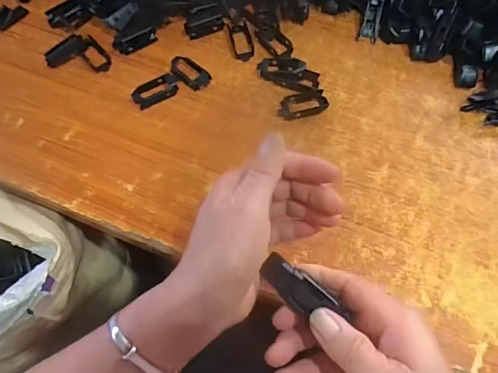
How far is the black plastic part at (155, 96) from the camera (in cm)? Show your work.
Opposite edges: (133, 101), (177, 81)
True span: about 5.1 cm
Span in pixels = sqrt((177 - 133)^2 + (101 - 81)^2) = 48 px
Focal length: about 410 px
Depth = focal length * true span / span in pixels = 410 * 5.1 / 48 = 43.6 cm
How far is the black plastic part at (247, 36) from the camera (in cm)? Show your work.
Opposite edges: (236, 23), (246, 61)
True span: about 4.4 cm
Span in pixels = sqrt((246 - 236)^2 + (61 - 23)^2) = 39 px
Depth = focal length * true span / span in pixels = 410 * 4.4 / 39 = 46.3 cm
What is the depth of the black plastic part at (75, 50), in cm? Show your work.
Opposite edges: (44, 54), (111, 61)
True span: about 7.5 cm
Span in pixels = sqrt((111 - 44)^2 + (61 - 54)^2) = 67 px
Depth = focal length * true span / span in pixels = 410 * 7.5 / 67 = 45.9 cm
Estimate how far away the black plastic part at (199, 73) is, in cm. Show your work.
Opposite edges: (171, 60), (207, 85)
True span: about 4.7 cm
Span in pixels = sqrt((207 - 171)^2 + (85 - 60)^2) = 44 px
Depth = focal length * true span / span in pixels = 410 * 4.7 / 44 = 43.8 cm
